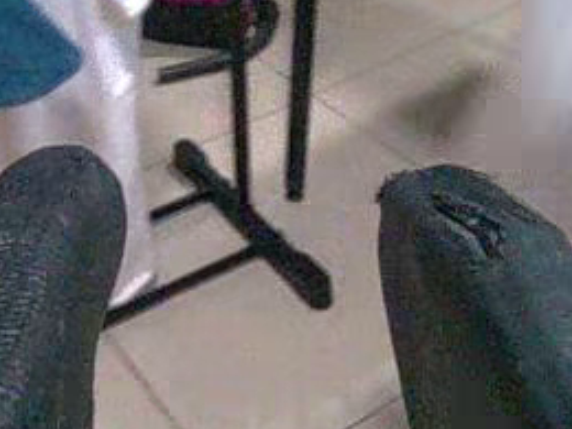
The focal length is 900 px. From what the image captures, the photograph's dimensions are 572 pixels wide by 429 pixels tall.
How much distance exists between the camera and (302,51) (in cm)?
115.2

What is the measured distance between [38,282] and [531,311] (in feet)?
0.124

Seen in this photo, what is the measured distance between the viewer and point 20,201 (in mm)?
82

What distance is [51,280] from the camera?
7.0cm

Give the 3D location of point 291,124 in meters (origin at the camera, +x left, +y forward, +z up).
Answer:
(-0.005, 1.240, 0.124)

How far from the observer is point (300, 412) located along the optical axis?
1.064 metres

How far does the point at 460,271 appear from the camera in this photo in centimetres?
7.9

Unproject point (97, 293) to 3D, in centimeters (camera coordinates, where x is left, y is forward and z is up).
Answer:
(1.7, 7.9, -0.7)

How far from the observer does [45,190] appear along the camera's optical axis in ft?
0.276

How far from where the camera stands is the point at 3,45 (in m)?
0.722

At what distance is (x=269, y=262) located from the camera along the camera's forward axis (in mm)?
1234

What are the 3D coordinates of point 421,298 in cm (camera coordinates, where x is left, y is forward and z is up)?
(-1.2, 8.6, -0.8)

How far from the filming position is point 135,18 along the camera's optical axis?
0.823 m
